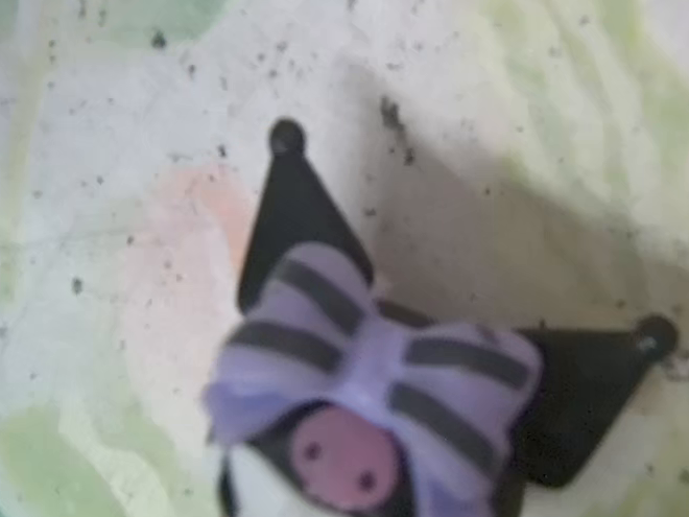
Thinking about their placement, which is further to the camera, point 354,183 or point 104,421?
point 104,421

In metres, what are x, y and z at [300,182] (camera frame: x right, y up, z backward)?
(-0.005, 0.009, -0.090)

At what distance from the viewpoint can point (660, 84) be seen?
82 millimetres

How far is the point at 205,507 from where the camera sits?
0.121 m

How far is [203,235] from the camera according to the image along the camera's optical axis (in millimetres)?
116

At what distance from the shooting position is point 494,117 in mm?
92

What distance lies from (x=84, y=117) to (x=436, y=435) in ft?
0.274

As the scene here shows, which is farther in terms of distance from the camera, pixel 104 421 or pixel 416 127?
pixel 104 421

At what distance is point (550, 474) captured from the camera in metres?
0.087

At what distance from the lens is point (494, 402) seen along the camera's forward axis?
7.0 centimetres

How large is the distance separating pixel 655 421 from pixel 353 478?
0.138 ft

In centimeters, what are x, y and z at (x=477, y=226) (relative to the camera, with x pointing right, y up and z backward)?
(1.9, 0.4, -9.5)

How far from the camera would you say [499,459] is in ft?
0.225

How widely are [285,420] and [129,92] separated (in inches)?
2.59

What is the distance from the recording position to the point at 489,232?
94 mm

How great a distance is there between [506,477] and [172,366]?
65 mm

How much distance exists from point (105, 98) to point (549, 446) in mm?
86

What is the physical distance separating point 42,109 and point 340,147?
0.178 feet

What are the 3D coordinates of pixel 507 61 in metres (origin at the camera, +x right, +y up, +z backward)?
(0.022, 0.024, -0.091)

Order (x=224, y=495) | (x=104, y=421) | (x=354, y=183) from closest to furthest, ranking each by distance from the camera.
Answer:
(x=224, y=495) < (x=354, y=183) < (x=104, y=421)

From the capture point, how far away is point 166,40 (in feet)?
0.379

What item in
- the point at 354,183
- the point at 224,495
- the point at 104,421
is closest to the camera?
the point at 224,495

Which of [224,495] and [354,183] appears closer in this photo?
[224,495]
